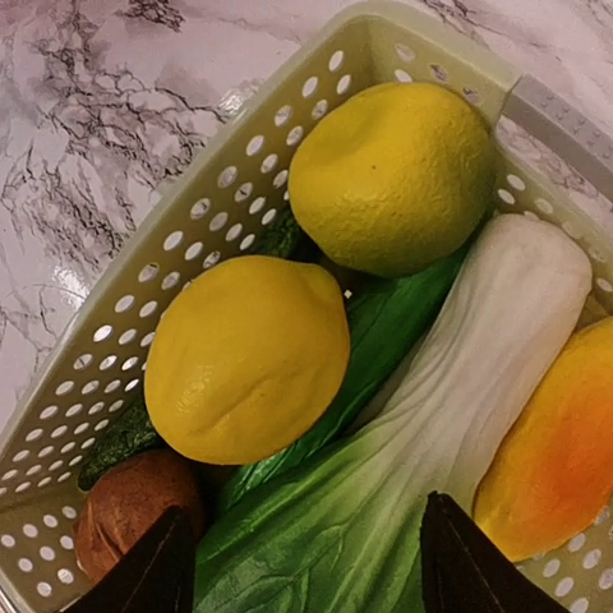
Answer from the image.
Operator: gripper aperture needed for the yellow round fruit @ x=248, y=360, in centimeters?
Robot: 6.6 centimeters
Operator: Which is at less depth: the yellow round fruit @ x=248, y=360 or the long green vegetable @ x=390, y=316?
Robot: The yellow round fruit
